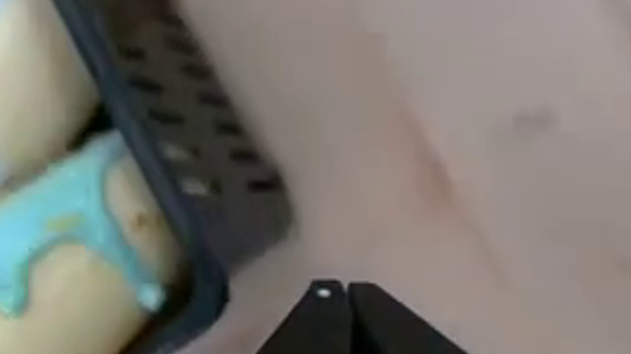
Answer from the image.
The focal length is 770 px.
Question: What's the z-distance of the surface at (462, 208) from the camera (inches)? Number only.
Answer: 5.9

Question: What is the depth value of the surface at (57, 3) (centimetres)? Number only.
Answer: 12.7

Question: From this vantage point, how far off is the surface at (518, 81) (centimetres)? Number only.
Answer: 14.3

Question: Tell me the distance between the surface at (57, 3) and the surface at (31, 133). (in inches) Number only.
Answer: 0.9

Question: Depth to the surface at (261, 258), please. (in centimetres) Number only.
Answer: 17.2

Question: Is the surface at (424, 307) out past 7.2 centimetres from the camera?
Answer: Yep

